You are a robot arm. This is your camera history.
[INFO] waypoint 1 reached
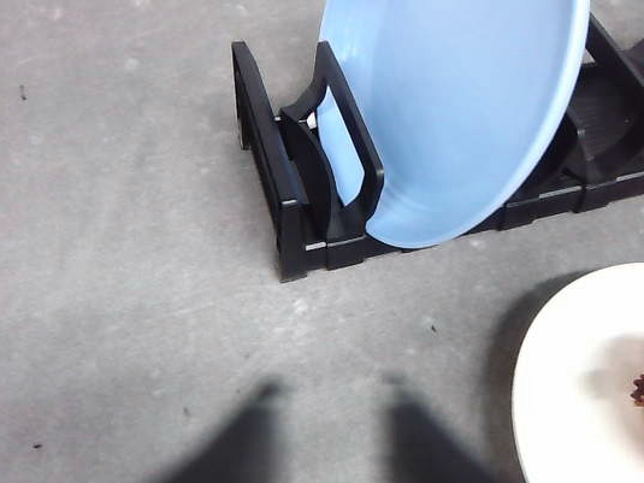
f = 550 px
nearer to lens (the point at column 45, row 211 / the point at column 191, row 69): point at column 45, row 211
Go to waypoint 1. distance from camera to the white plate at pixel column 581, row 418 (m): 0.298
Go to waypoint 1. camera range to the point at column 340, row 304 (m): 0.331
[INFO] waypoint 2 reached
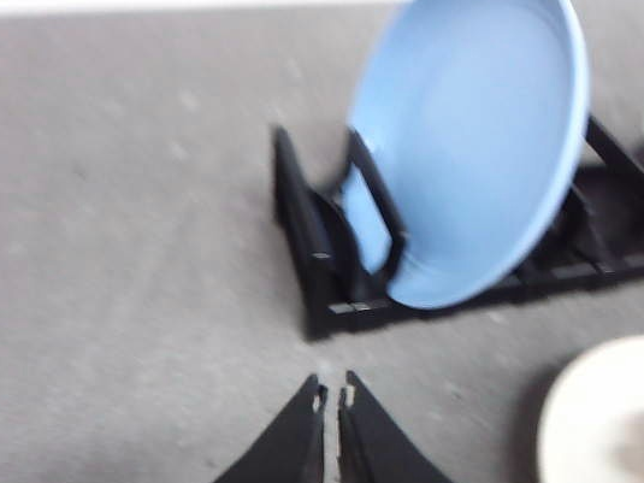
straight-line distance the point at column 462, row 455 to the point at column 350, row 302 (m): 0.109
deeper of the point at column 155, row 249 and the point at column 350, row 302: point at column 155, row 249
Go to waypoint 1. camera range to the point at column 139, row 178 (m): 0.370
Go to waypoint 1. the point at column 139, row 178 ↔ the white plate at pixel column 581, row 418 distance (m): 0.309
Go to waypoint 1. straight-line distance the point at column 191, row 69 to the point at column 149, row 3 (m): 0.088
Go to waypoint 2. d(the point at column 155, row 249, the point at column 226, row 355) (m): 0.106
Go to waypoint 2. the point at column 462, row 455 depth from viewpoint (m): 0.302
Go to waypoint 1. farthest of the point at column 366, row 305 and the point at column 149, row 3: point at column 149, row 3
